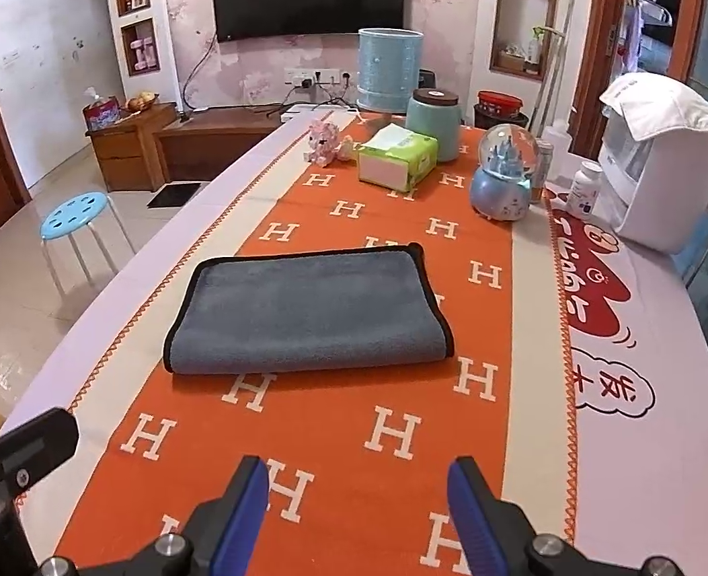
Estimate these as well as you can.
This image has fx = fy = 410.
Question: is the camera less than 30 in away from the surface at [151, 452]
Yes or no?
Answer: yes

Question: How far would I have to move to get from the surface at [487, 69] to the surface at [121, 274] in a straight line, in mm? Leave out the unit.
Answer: 1961

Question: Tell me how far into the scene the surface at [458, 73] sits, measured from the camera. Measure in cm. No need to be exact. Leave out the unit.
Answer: 195

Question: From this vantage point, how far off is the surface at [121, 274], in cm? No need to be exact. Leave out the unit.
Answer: 54

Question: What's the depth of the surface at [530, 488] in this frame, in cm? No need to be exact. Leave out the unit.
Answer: 31

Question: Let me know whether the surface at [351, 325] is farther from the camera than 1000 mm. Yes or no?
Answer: no

